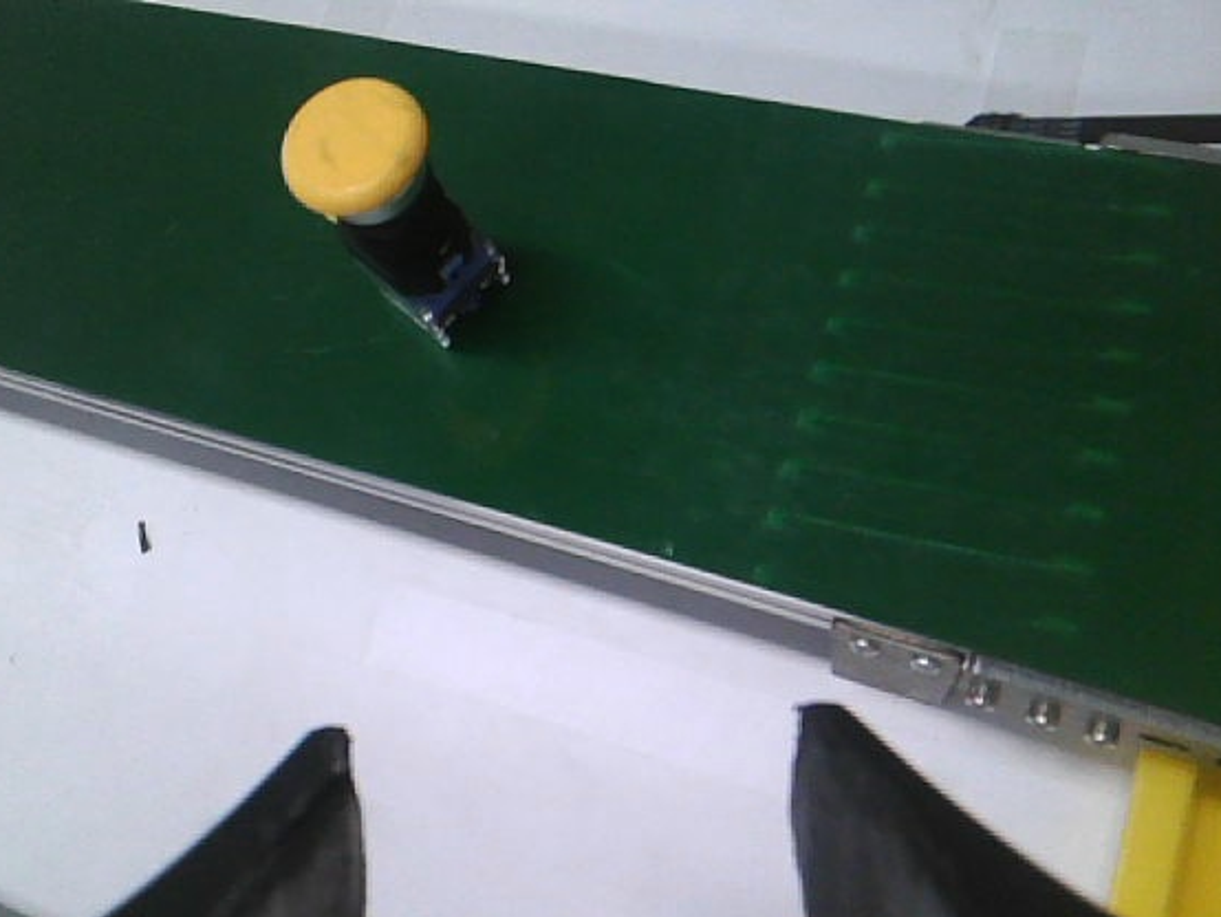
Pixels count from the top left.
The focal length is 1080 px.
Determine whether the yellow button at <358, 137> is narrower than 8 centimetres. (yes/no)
Yes.
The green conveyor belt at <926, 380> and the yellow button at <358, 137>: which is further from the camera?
I think the green conveyor belt.
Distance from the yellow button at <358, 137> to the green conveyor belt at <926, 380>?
Estimated: 16.1 centimetres.
